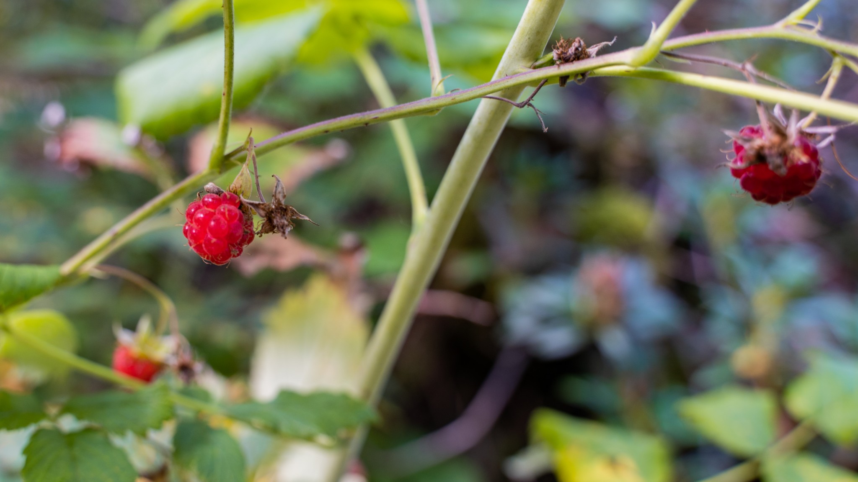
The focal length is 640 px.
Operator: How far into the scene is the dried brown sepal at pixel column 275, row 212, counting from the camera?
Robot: Depth: 10.4 cm.
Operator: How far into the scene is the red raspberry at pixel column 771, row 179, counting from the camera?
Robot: Depth: 10.7 cm.
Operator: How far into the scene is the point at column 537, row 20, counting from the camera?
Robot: Depth: 10.8 cm.
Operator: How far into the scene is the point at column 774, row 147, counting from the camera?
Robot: Depth: 9.8 cm.
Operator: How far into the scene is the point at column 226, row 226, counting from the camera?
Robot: Depth: 10.2 cm.
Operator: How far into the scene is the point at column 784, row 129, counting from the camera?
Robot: Depth: 10.1 cm.
